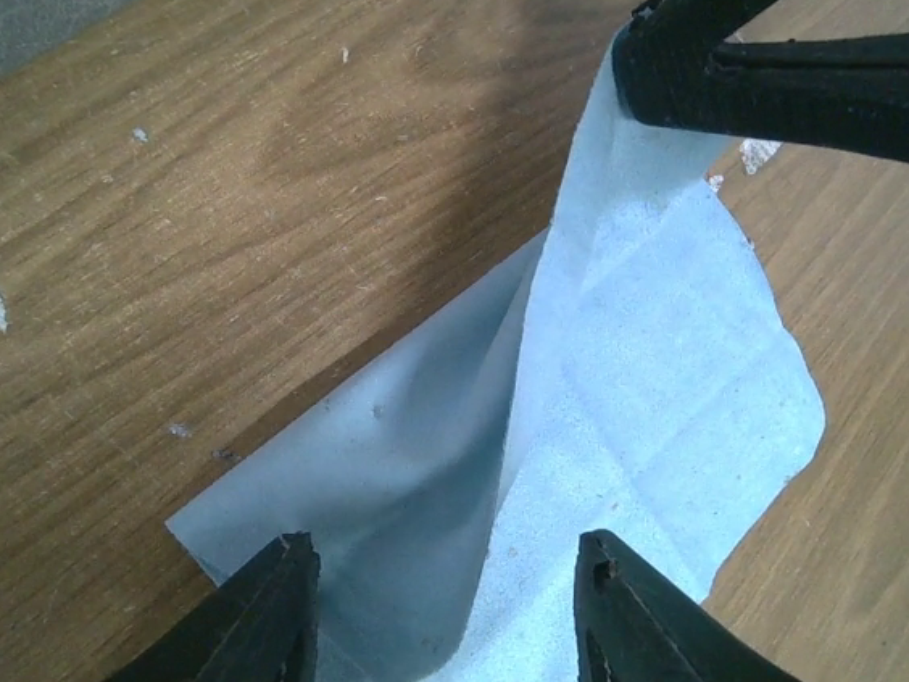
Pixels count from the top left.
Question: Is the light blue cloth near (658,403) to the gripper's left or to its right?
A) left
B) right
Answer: B) right

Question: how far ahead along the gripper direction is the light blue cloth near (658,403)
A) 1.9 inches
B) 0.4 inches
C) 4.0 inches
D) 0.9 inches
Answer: A) 1.9 inches

